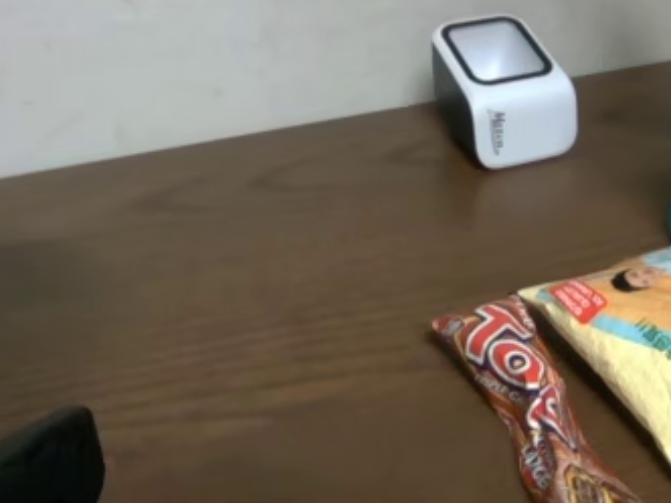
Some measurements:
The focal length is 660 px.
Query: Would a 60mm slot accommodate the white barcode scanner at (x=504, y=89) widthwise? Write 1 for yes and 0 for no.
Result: 0
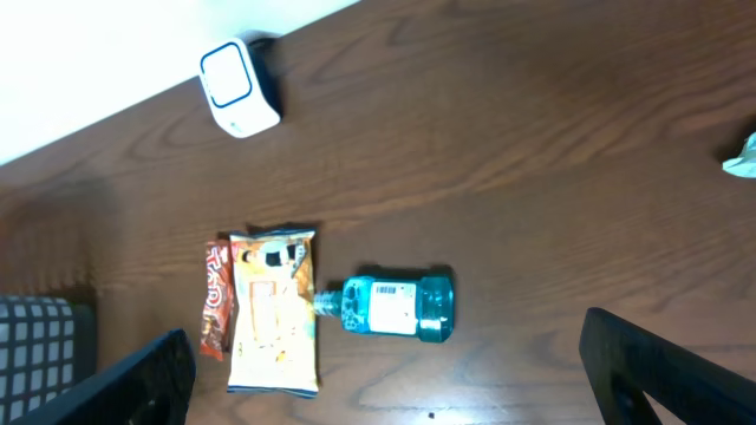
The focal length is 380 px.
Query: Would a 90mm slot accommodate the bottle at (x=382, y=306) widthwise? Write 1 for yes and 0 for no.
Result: 1
